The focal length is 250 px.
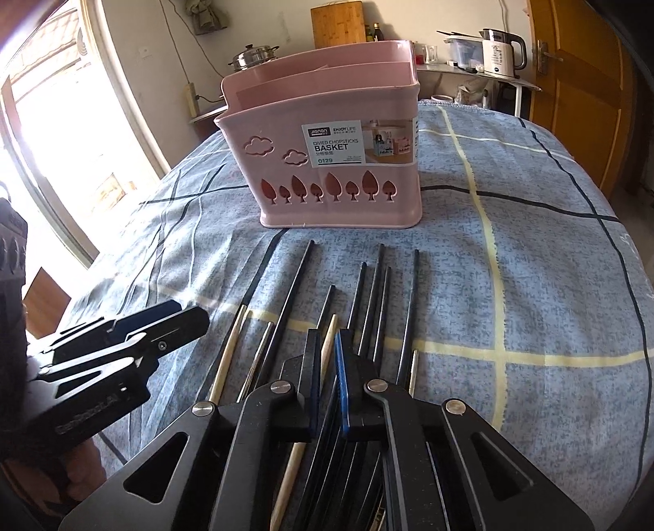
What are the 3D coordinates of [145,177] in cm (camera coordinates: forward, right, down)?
(120.4, -113.8, -61.6)

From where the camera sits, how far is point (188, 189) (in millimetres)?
331

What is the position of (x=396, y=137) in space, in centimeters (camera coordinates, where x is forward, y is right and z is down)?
(13.6, 4.5, -8.6)

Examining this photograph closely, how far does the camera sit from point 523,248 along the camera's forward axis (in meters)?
0.14

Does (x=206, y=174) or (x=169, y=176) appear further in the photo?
(x=169, y=176)

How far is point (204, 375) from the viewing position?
0.14m

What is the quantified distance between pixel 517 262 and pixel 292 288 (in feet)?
0.53

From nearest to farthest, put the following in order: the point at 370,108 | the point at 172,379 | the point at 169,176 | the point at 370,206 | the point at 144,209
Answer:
the point at 370,108
the point at 172,379
the point at 370,206
the point at 144,209
the point at 169,176

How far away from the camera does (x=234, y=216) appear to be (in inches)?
9.80

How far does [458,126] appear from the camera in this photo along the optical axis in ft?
0.97

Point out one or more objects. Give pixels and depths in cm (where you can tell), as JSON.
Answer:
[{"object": "wooden door", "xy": [580, 90]}, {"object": "pink divided chopstick basket", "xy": [339, 163], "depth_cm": 16.3}, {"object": "wooden chopstick", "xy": [329, 338]}, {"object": "bright window", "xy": [53, 134]}]

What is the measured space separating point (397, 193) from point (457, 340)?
4.33 inches

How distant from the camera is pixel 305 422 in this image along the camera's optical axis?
0.07 metres

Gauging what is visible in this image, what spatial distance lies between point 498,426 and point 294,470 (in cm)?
10.7

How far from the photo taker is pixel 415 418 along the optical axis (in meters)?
0.06

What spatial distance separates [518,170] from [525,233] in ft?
0.38

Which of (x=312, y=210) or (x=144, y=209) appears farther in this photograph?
(x=144, y=209)

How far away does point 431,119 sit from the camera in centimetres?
32.5
